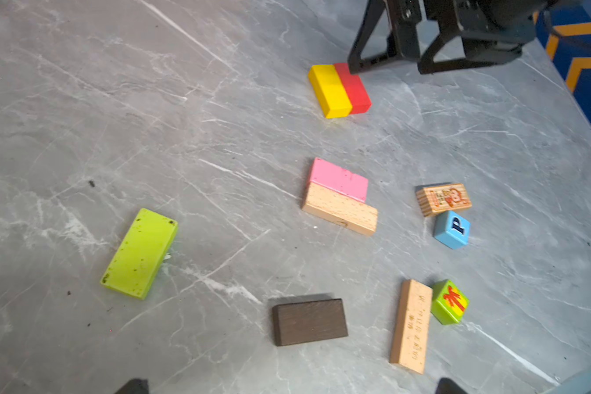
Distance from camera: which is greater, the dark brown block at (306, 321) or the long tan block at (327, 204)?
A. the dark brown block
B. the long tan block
B
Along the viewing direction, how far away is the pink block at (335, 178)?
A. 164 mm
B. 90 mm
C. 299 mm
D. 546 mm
C
